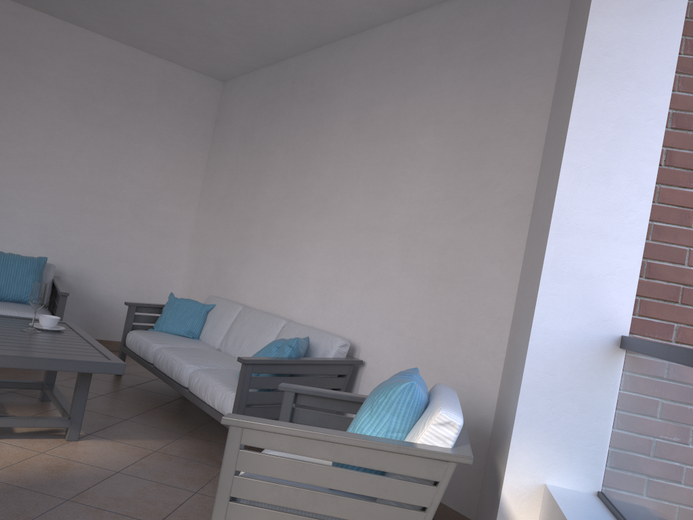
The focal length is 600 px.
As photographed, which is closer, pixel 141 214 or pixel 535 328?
pixel 535 328

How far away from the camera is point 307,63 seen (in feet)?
16.2

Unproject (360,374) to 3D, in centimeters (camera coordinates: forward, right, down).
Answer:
(370, 9, 71)

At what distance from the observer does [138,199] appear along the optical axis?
587 cm

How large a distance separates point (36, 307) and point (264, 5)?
8.24ft

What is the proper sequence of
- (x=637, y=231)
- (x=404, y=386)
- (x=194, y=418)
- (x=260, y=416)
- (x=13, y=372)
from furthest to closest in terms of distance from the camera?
(x=13, y=372), (x=194, y=418), (x=260, y=416), (x=637, y=231), (x=404, y=386)

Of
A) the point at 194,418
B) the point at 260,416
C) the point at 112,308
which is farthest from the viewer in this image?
the point at 112,308

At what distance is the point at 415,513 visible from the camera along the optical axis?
72.8 inches

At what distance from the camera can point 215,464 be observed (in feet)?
10.6

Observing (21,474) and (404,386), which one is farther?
(21,474)

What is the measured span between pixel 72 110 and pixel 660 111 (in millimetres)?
4929

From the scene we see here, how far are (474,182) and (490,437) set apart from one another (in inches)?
51.8

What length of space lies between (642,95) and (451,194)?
122cm

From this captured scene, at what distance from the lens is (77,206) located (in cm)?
555

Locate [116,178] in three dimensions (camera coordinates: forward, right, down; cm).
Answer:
(573, -219, -78)

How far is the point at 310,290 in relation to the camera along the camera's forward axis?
430 centimetres

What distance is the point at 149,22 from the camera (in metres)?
5.00

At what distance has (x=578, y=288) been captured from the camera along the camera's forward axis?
7.50 feet

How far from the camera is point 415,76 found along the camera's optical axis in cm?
379

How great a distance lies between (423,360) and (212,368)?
1.39 meters

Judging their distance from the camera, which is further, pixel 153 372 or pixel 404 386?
pixel 153 372

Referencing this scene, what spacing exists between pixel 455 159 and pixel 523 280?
0.93 m

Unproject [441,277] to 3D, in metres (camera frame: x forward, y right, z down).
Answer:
(3.30, 0.52, 0.09)
